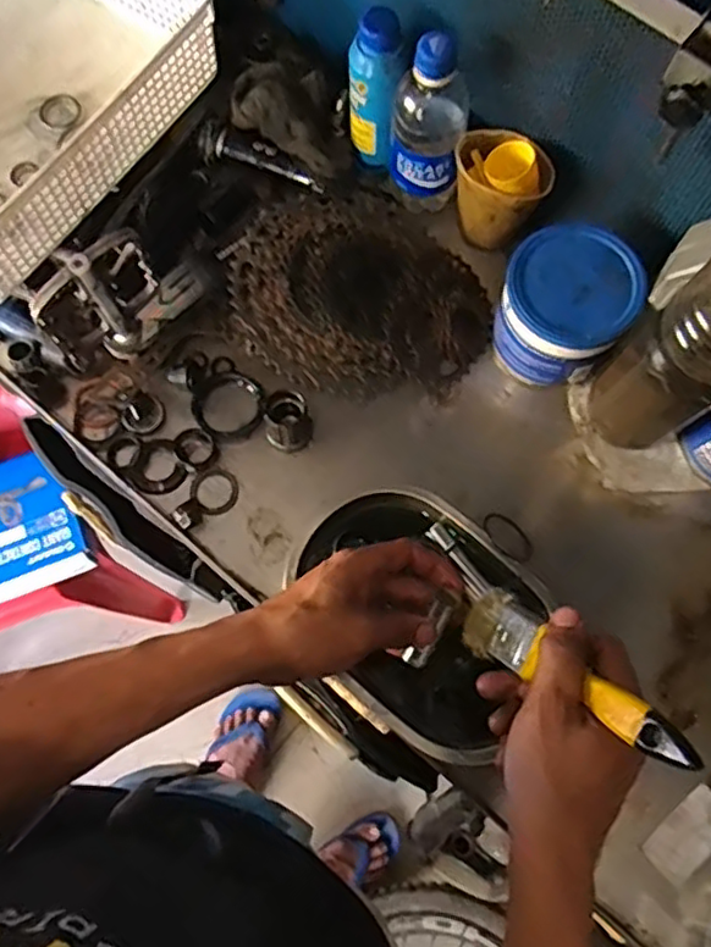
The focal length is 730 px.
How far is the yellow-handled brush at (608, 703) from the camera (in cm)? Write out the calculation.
Edge pixels: (473, 597), (694, 770)
Actual span across the view: about 16.0 cm
Span in pixels = sqrt((694 - 473)^2 + (770 - 597)^2) = 281 px
Distance = focal length * actual span / span in pixels = 730 * 16.0 / 281 = 41.6 cm
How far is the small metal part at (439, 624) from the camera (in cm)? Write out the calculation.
Edge pixels: (455, 595), (409, 666)
Actual span across the view: about 5.9 cm
Span in pixels = sqrt((455 - 409)^2 + (666 - 595)^2) = 85 px
Distance = focal length * actual span / span in pixels = 730 * 5.9 / 85 = 50.7 cm
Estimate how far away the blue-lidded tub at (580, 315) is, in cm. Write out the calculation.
Edge pixels: (559, 223), (559, 384)
Actual span across the view: about 13.3 cm
Span in pixels = 384 - 223 = 161 px
Distance = focal length * actual span / span in pixels = 730 * 13.3 / 161 = 60.3 cm
